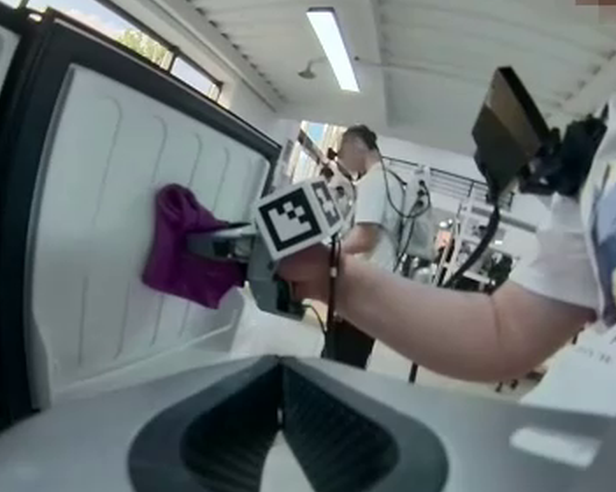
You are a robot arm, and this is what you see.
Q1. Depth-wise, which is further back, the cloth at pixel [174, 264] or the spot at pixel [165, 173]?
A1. the cloth at pixel [174, 264]

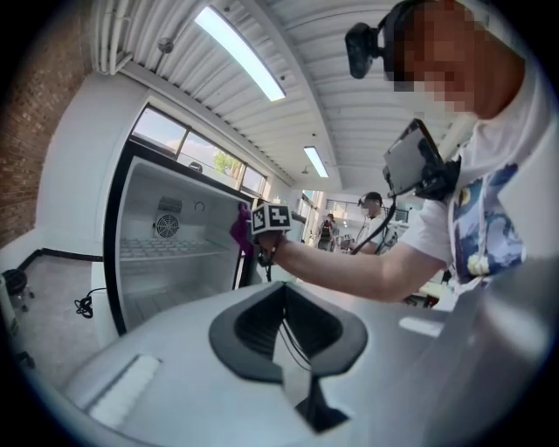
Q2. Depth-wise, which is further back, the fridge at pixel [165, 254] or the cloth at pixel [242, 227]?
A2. the cloth

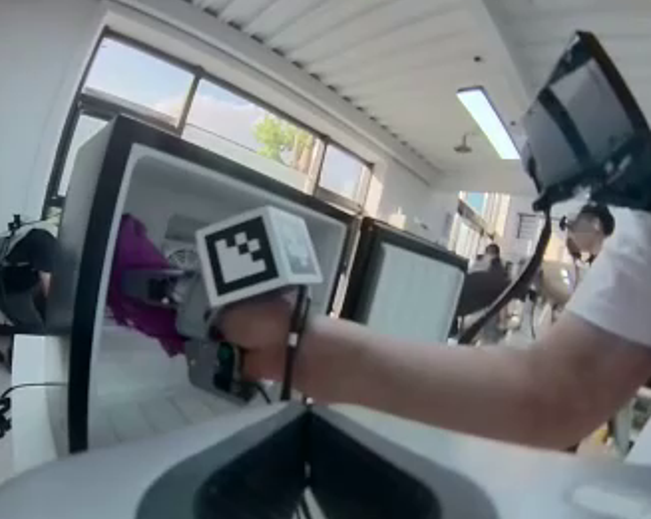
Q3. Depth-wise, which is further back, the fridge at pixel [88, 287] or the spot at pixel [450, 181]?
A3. the spot at pixel [450, 181]

